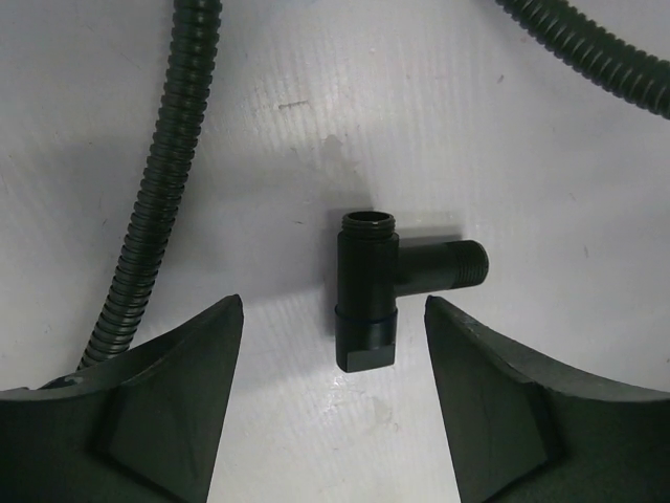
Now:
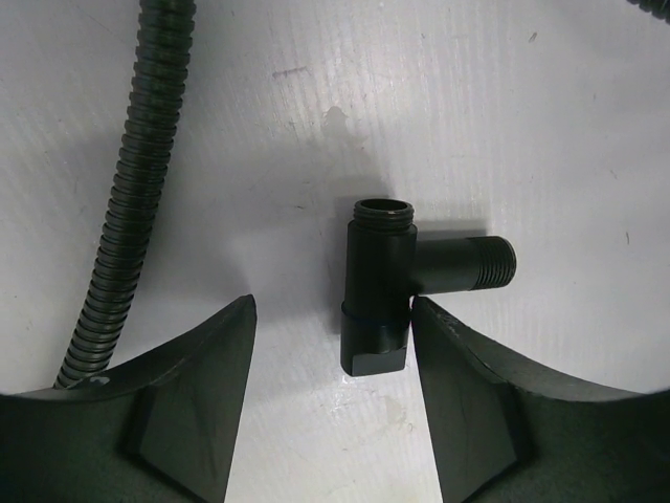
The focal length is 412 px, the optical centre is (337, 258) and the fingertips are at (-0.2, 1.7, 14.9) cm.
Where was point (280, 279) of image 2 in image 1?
[280, 287]
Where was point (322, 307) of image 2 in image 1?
[318, 311]
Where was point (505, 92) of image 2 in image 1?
[478, 125]
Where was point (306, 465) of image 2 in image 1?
[298, 464]
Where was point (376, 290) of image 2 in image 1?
[367, 294]
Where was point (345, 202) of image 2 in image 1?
[336, 216]
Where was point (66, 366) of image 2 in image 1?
[86, 356]
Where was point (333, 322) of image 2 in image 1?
[327, 325]
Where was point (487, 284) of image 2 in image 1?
[463, 283]
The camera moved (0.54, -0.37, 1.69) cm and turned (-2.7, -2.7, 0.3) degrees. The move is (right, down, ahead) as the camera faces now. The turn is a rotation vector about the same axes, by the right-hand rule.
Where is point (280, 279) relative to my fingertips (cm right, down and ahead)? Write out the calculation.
Same point in image 1: (280, 287)
Lens distortion: small
Corrected for the turn = (280, 287) rotated by (2.7, 2.7, -0.3) degrees = (300, 268)
Shift in x = 300 - 280 = 20 px
Pixels from centre = 300 - 337 = -37 px
Depth = (focal length * move right - pixels from centre * move ahead) / shift = (412 * 0.54 - (-37) * 1.69) / 20 = (222.48 - (-62.53)) / 20 = 285.01 / 20 = 14.3 cm
Right of the camera = (x - centre x) * depth / focal length = (280 - 337) * 14.3 / 412 = -2.0 cm
Down from the camera = (y - centre y) * depth / focal length = (279 - 258) * 14.3 / 412 = 0.7 cm
From the fingertips = (right, down, depth) - fingertips = (-2.0, 0.7, 14.3) - (-0.2, 1.7, 14.9) = (-1.8, -1.0, -0.6) cm
If I closed now, would that point be between the fingertips? maybe
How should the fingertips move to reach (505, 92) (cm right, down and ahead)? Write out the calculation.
Same point in image 1: (478, 125)
Lens distortion: small
Corrected for the turn = (478, 125) rotated by (2.7, 2.7, -0.3) degrees = (502, 100)
Shift in y = 100 - 92 = 8 px, too small to triangulate
Depth ~ 13.9 cm
Right of the camera = (x - centre x) * depth / focal length = (505 - 337) * 13.9 / 412 = 5.7 cm
Down from the camera = (y - centre y) * depth / focal length = (92 - 258) * 13.9 / 412 = -5.6 cm
From the fingertips = (right, down, depth) - fingertips = (5.7, -5.6, 13.9) - (-0.2, 1.7, 14.9) = (5.9, -7.3, -1.0) cm
If I closed now, would that point be between the fingertips? no
